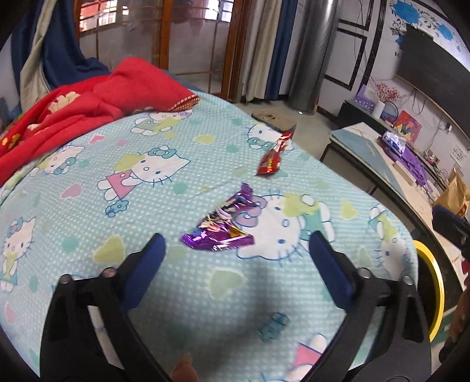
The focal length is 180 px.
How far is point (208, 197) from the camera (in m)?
0.198
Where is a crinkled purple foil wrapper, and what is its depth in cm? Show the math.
Location: (216, 232)
Endpoints: (213, 211), (244, 246)
Span in pixels = √((244 - 213)² + (246 - 211)²) = 47 px
True span ≈ 4.3 cm
Distance = focal length × true span / span in pixels = 180 × 4.3 / 47 = 16.5 cm
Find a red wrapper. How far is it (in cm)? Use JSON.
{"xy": [270, 163], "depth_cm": 23.7}
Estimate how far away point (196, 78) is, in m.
1.609
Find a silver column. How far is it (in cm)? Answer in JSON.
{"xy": [307, 89], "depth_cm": 184.2}
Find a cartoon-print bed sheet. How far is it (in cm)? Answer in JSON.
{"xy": [253, 313], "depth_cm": 12.0}
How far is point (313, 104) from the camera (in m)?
2.020
